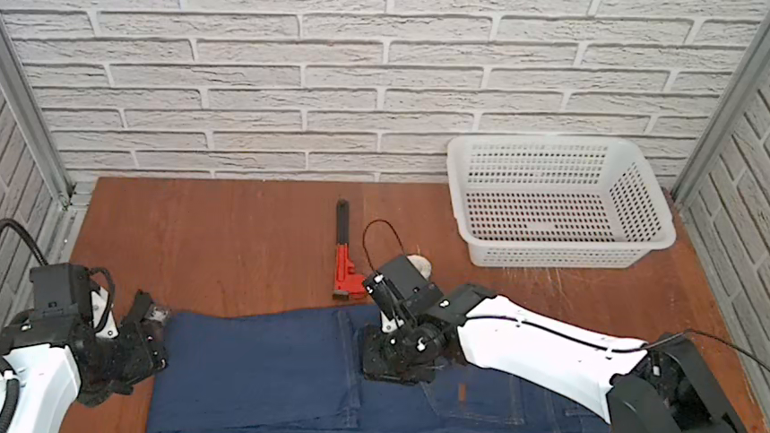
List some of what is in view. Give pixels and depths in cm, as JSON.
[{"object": "white plastic perforated basket", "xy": [589, 201], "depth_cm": 124.1}]
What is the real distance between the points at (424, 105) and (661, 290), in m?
0.518
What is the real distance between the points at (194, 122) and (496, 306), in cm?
71.9
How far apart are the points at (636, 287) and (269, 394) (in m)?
0.654
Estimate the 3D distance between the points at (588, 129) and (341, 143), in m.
0.454
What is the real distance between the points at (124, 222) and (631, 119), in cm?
94.2
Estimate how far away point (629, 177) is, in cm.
118.4
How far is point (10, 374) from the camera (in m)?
0.531
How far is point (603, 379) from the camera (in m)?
0.536
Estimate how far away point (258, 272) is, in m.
1.119
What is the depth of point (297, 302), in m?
1.078
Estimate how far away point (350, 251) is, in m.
1.161
